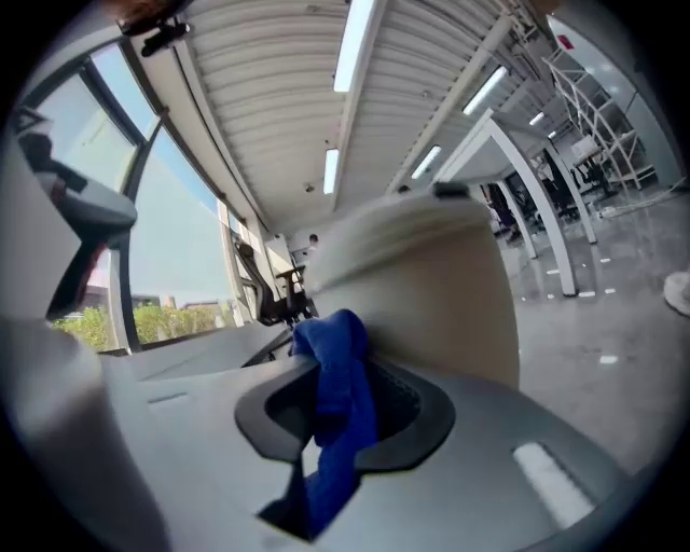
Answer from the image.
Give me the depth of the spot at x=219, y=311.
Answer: around 144 centimeters
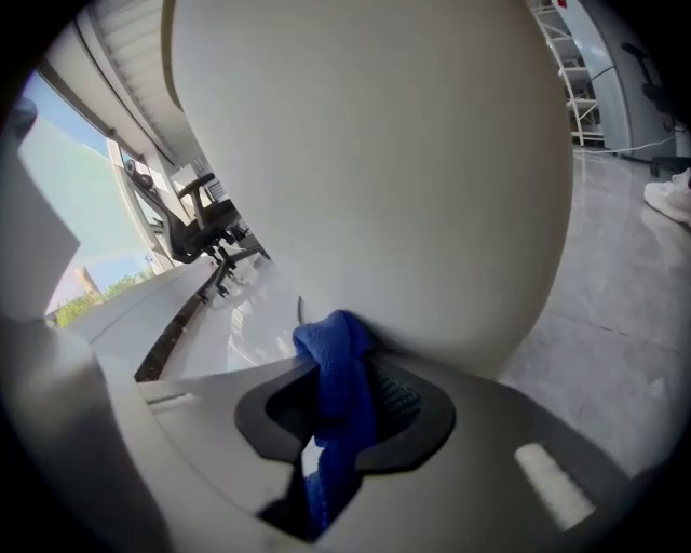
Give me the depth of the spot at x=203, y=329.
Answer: around 53 centimeters
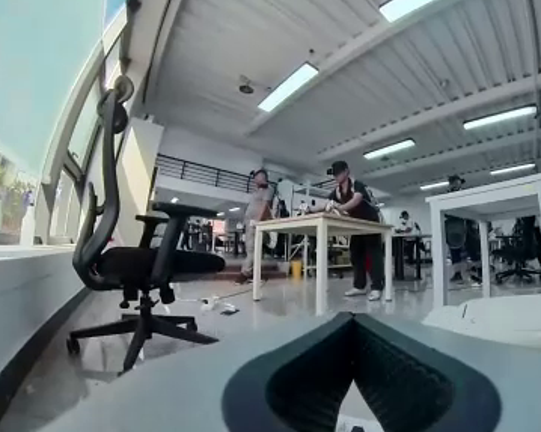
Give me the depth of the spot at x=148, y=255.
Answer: around 85 centimeters
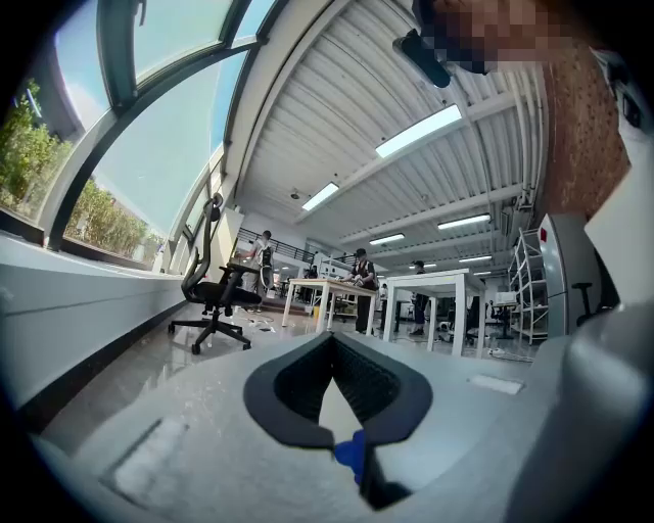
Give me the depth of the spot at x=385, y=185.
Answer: around 282 centimeters
